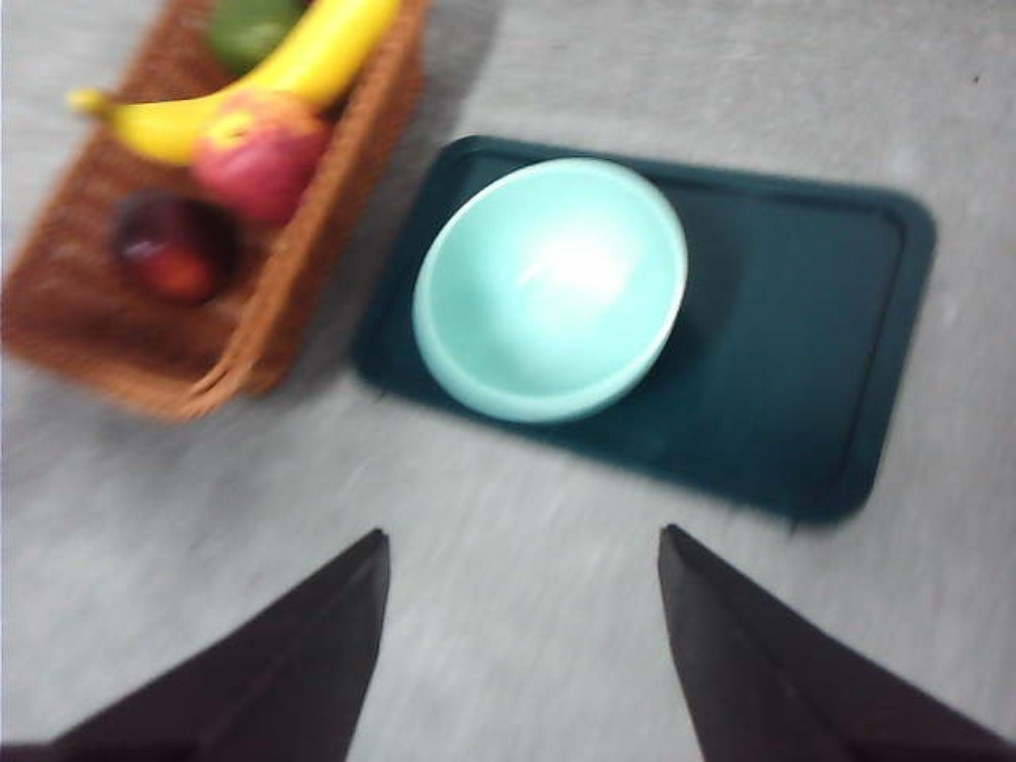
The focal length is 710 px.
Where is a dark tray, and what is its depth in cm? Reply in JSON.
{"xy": [764, 405], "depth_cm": 32.7}
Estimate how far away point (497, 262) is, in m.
0.366
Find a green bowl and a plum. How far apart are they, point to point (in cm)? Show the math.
Green bowl: pixel (548, 294), depth ≈ 37.4 cm
Plum: pixel (175, 242), depth ≈ 39.5 cm
Offset in the image plane ≈ 20.6 cm
Depth offset = 39.5 - 37.4 = 2.1 cm
Straight-line distance = √(offset in the image plane² + depth offset²) = √(20.6² + 2.1²) = 20.7 cm
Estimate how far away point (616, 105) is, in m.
0.417
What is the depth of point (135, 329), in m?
0.453
